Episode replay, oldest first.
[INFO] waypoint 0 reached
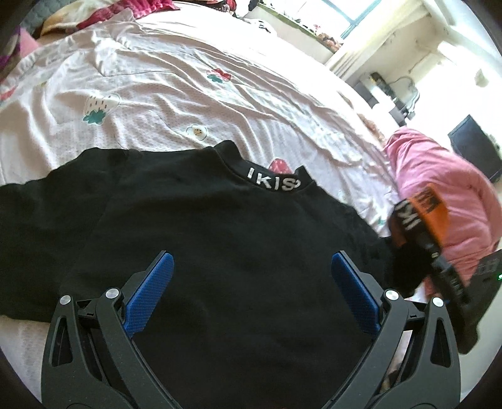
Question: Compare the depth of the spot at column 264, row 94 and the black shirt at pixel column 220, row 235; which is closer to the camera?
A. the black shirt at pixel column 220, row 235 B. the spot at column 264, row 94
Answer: A

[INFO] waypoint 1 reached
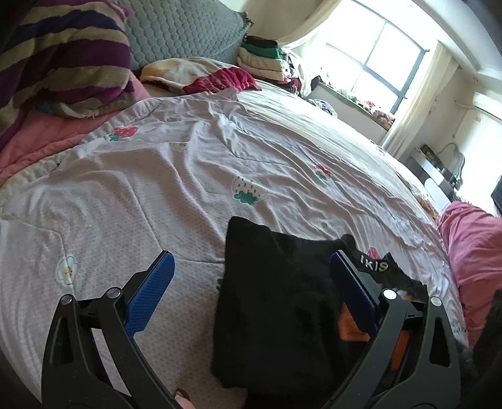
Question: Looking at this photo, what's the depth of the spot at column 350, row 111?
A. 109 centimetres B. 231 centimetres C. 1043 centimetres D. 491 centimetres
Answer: B

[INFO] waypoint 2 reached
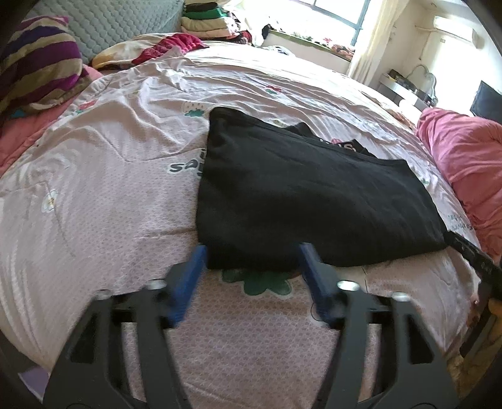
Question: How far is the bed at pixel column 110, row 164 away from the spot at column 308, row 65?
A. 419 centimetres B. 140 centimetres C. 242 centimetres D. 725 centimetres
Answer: B

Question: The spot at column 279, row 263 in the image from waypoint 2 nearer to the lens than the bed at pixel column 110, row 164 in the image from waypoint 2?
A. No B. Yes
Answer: B

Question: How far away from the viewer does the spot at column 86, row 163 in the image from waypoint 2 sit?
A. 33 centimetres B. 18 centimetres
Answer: B

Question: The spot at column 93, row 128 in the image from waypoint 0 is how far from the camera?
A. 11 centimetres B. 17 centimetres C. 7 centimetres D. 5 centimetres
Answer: B

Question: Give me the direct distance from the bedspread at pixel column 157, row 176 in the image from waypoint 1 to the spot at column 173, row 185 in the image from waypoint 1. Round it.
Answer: 3 centimetres

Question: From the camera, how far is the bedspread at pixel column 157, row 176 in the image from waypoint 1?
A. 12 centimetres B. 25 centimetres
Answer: B

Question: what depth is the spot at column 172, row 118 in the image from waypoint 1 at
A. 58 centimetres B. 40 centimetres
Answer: B

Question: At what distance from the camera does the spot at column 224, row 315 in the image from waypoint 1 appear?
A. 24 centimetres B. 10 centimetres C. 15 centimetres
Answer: C

